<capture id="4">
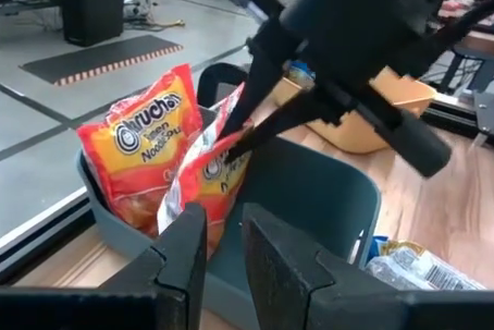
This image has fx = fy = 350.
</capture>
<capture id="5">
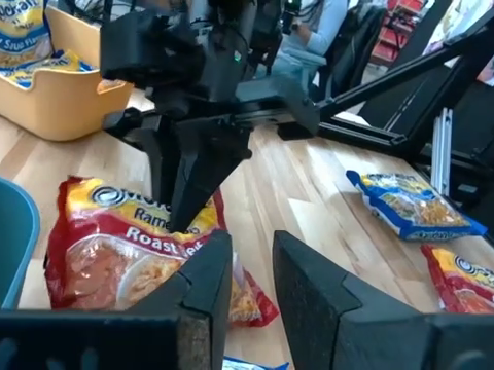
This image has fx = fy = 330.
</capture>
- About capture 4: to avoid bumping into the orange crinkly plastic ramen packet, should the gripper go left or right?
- Right.
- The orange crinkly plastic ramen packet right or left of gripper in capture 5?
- Left.
